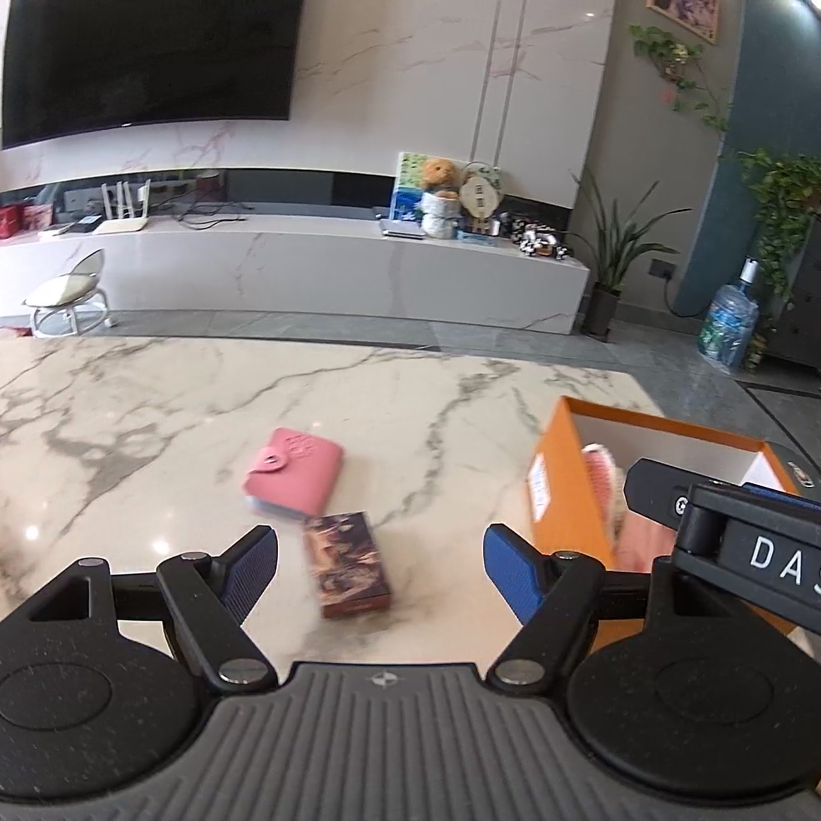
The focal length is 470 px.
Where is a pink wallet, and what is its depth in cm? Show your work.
Pixel: (291, 477)
Endpoints: (256, 458), (332, 488)
Apparent size = √((332 - 256)² + (488 - 458)²) = 82 px
Physical size ≈ 7.8 cm
Distance = focal length × physical size / apparent size = 470 × 7.8 / 82 = 44.7 cm
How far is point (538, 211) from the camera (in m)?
1.722
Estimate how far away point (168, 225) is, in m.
1.429
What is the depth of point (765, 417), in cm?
158.3
